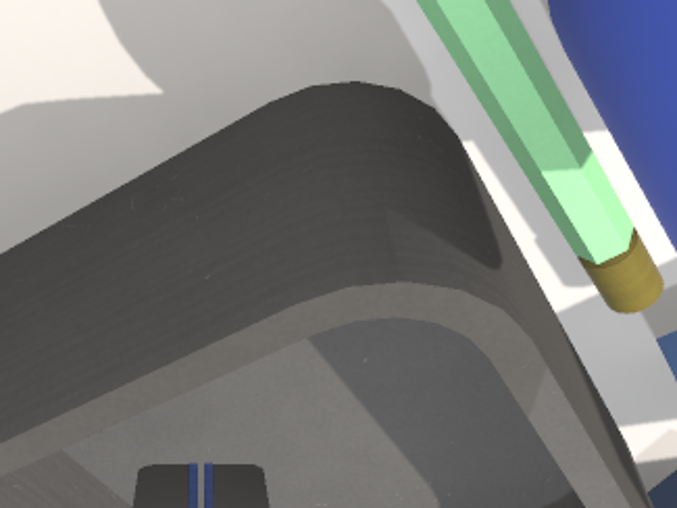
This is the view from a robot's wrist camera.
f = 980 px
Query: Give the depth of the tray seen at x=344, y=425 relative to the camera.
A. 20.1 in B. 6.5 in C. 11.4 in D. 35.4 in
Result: B
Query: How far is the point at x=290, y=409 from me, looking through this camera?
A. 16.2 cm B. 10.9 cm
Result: A
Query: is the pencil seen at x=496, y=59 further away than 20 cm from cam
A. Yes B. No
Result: B
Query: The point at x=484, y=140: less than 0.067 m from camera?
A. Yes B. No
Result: B
